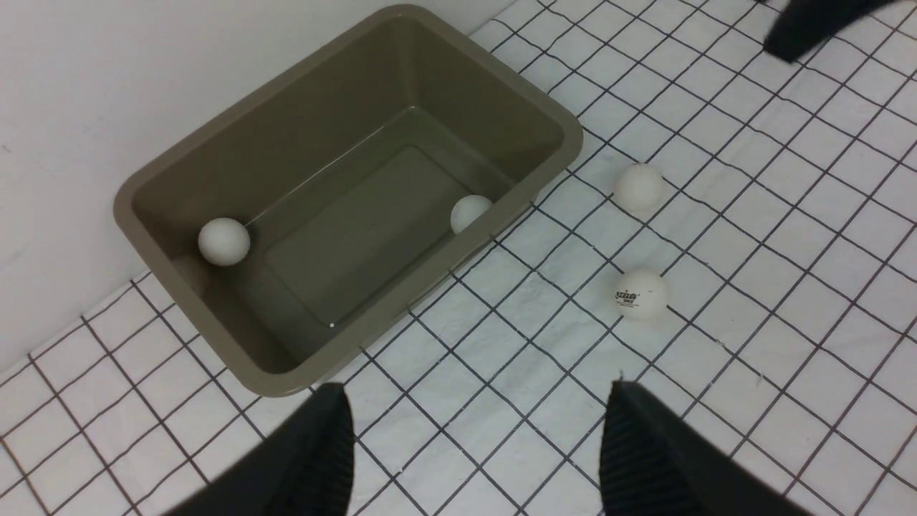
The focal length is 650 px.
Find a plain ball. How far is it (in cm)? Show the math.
Location: (224, 241)
Edge pixels: (224, 218), (224, 266)
Span in pixels = 266 - 218 = 48 px
Physical span ≈ 4.0 cm
Distance = focal length × physical span / span in pixels = 650 × 4.0 / 48 = 54.2 cm
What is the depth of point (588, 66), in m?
0.642
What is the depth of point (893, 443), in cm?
44.5
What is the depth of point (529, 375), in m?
0.488
